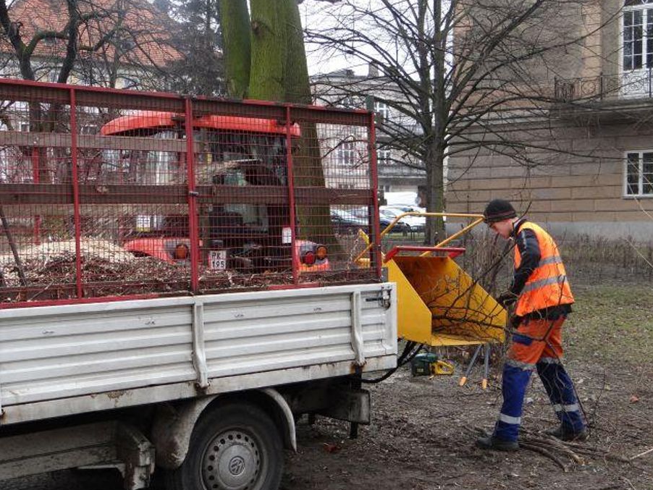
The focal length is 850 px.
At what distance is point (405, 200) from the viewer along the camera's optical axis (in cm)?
4954

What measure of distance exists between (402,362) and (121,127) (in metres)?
2.91

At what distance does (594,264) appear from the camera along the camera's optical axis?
18857 mm

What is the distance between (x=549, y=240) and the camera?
626cm

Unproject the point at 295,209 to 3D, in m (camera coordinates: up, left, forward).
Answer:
(0.21, 0.19, 5.18)

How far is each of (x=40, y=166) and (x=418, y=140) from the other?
12.8m

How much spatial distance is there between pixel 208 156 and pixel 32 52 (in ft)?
50.1

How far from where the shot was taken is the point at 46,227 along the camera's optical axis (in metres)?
4.22

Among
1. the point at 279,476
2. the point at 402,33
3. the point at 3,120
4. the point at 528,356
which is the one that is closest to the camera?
the point at 3,120

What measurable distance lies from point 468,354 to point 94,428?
532cm

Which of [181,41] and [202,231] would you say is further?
[181,41]

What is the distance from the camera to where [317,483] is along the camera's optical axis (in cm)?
559

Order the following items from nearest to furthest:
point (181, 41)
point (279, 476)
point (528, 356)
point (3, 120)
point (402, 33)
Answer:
point (3, 120) < point (279, 476) < point (528, 356) < point (402, 33) < point (181, 41)

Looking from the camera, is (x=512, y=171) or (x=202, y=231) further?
(x=512, y=171)

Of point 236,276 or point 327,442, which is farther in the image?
point 327,442

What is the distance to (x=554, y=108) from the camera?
1758 centimetres

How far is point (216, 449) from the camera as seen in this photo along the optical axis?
4665 mm

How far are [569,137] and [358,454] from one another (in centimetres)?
1856

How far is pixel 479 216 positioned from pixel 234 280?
10.7 ft

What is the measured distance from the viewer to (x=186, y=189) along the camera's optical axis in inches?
182

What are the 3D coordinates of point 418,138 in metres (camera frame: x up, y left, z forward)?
(2.03, -1.76, 16.48)

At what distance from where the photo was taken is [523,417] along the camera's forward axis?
7074 mm

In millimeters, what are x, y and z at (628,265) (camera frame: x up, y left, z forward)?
(-437, -6429, 18424)
